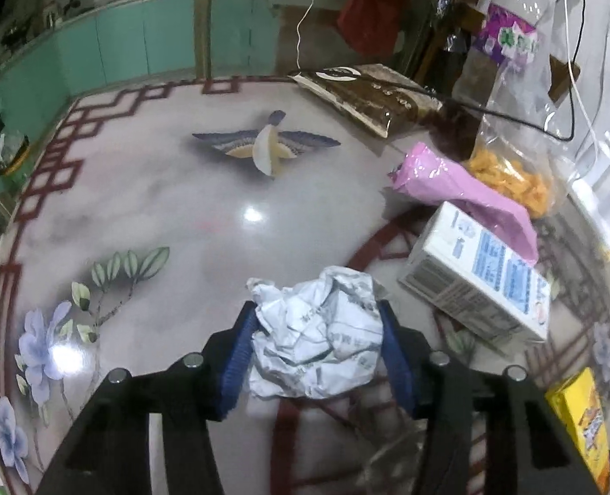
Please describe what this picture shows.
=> The picture shows a gripper with a crumpled ball of printed paper between its fingers, above a glossy surface decorated with flowers and a bird, with several packages and a white carton to the right.
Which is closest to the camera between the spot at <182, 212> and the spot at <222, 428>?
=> The spot at <222, 428>.
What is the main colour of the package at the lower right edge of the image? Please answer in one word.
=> Yellow
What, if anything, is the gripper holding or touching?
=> The gripper is holding a crumpled ball of printed white paper.
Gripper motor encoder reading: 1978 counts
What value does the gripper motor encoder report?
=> 1978 counts
